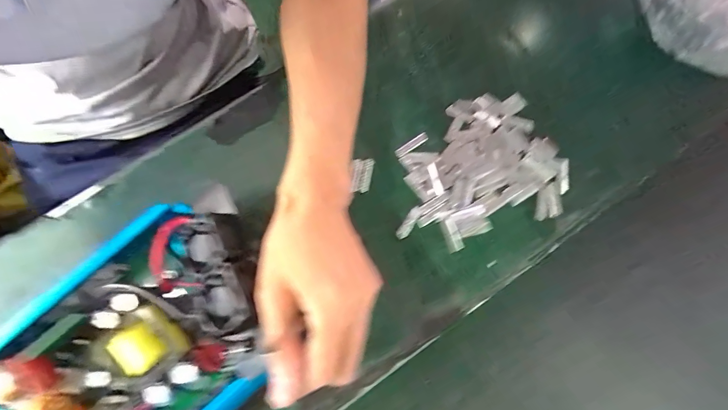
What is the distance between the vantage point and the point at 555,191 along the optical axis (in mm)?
333

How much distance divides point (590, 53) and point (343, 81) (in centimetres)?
35.0

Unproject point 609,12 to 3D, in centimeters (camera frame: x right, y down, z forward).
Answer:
(26.7, -20.9, 38.5)

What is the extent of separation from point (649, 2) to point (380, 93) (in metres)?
0.253

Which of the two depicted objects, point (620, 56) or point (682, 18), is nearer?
point (682, 18)

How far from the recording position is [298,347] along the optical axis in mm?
215

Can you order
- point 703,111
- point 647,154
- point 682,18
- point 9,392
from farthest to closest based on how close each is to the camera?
point 647,154
point 703,111
point 682,18
point 9,392

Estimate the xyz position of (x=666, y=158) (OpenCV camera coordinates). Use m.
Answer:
(0.332, -0.051, 0.390)

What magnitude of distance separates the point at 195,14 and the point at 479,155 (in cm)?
34.8

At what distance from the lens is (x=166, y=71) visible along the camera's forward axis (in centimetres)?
41.8

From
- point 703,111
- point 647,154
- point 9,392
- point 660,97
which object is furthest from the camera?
point 647,154

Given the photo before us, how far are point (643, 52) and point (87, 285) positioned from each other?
0.548 metres

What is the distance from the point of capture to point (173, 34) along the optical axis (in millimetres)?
395

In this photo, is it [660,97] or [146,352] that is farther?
[660,97]

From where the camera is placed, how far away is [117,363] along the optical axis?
0.254 meters

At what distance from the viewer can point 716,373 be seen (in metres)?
1.048

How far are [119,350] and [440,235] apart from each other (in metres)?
0.266

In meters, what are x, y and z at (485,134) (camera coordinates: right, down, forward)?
(0.116, -0.068, 0.339)

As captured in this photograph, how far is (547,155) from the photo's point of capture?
33.9 centimetres

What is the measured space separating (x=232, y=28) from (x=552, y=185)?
405 mm

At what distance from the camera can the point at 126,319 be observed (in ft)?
0.875

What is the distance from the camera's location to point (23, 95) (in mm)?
393
